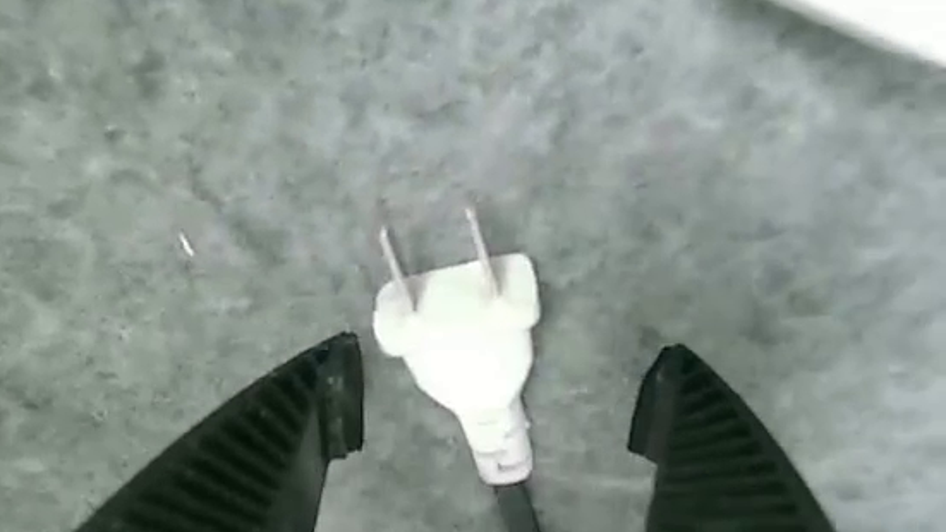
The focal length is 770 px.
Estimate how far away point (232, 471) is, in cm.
9.6
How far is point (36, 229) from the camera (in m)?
0.135
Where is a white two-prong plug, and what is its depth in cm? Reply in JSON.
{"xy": [459, 320], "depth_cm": 12.6}
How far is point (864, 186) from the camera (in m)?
0.114
